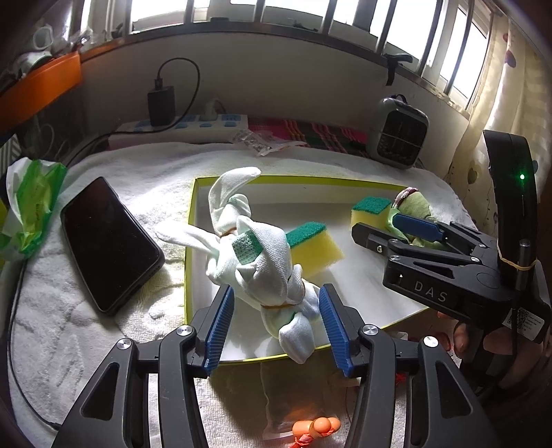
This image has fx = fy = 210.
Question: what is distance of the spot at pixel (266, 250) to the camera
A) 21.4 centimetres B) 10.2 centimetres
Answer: B

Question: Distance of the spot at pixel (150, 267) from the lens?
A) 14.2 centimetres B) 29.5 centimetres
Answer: A

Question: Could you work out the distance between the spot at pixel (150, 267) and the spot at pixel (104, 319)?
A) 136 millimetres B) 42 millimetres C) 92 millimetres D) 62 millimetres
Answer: D

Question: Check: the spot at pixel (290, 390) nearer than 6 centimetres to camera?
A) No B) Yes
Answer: A

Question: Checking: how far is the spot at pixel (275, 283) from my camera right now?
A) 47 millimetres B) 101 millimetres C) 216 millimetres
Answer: B

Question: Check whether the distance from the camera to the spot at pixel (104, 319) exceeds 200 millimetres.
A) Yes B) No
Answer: B

